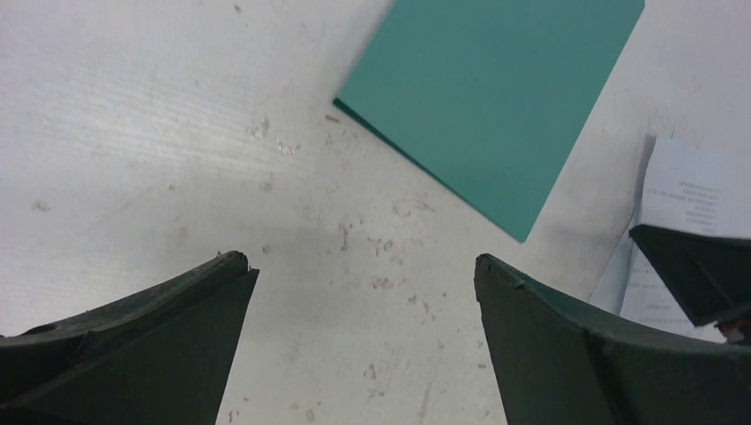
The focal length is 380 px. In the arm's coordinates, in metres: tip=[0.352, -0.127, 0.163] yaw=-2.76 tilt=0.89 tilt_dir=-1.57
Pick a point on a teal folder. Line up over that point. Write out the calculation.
Teal folder: at (476, 81)
Going straight down, the gripper lands at: (283, 225)
Error right in the picture ≈ 0.167 m
Error up in the picture ≈ 0.121 m
Picture right, in the arm's axes = (cos(yaw), sin(yaw)) = (cos(-2.76), sin(-2.76)) = (-0.928, -0.372)
Picture up, in the arm's axes = (-sin(yaw), cos(yaw)) = (0.372, -0.928)
Move = error right · picture right + error up · picture up = 0.167 · (-0.928, -0.372) + 0.121 · (0.372, -0.928) = (-0.110, -0.174) m
Goal = tip + move = (0.352, -0.127) + (-0.110, -0.174) = (0.242, -0.301) m
Distance to move = √((-0.110)² + (-0.174)²) = 0.206 m
Lined up before the move (within 0.02 m)? 0.206 ≥ 0.02, so no
